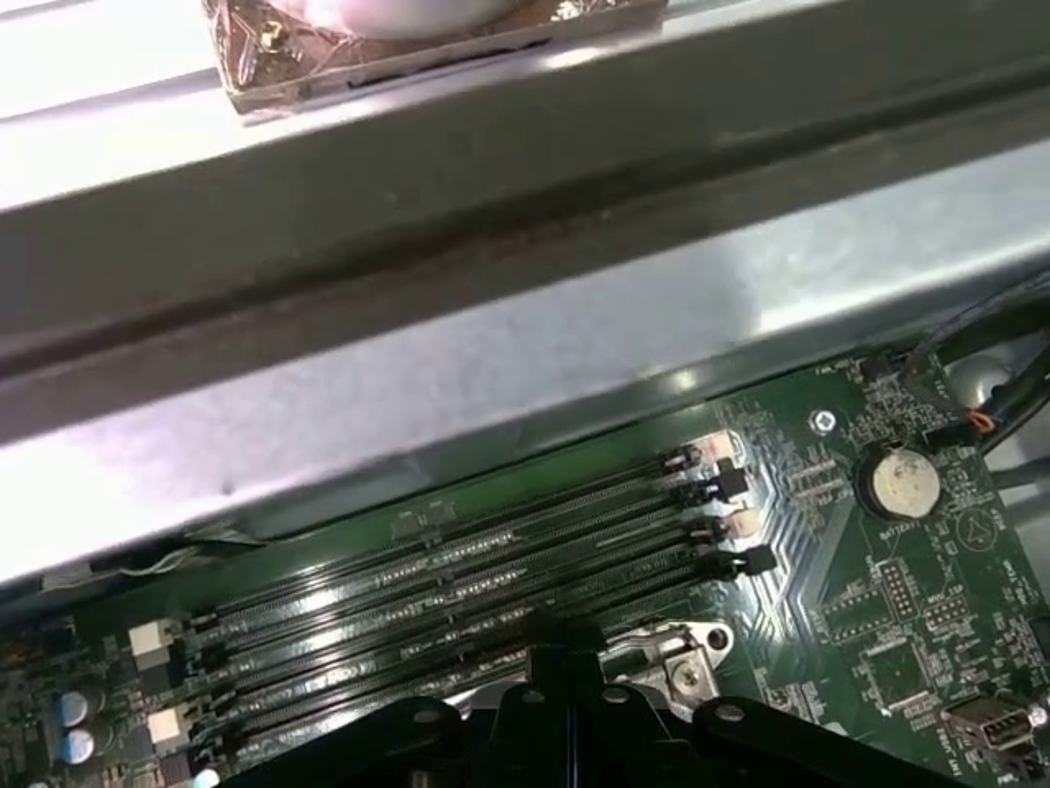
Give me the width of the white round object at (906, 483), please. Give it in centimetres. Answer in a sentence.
It's about 2.1 cm across.
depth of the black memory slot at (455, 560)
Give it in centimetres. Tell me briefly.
17.8 cm.
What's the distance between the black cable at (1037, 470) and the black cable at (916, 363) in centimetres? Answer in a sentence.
That's roughly 6.1 cm.
